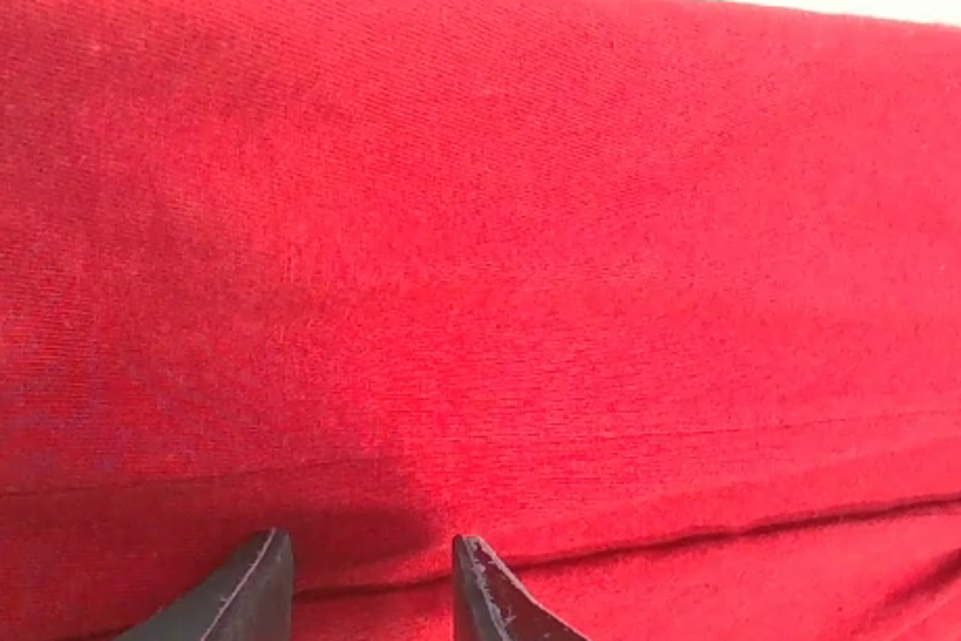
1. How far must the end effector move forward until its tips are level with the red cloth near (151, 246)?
3 centimeters.
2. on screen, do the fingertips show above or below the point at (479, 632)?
Above.
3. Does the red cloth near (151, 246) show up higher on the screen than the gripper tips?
Yes.
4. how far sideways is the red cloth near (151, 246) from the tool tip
Left 3 centimeters.
